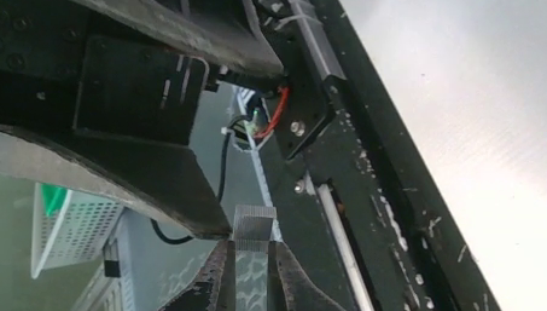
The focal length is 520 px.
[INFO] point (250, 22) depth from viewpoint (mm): 179
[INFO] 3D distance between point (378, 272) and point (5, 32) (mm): 288
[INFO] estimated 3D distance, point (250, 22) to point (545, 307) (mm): 225
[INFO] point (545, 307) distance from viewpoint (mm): 280
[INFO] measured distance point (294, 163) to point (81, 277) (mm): 661
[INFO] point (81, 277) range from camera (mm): 970
